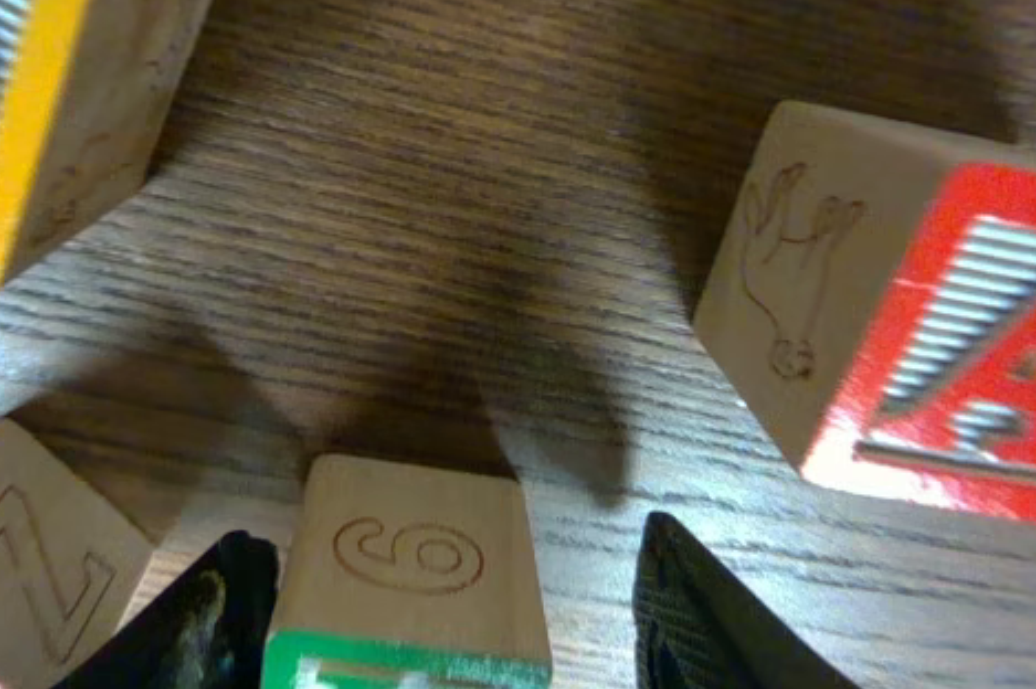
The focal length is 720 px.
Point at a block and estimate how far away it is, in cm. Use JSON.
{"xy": [407, 621], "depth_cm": 7.4}
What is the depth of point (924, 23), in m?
0.08
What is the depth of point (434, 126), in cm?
8.1
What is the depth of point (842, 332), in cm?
6.1
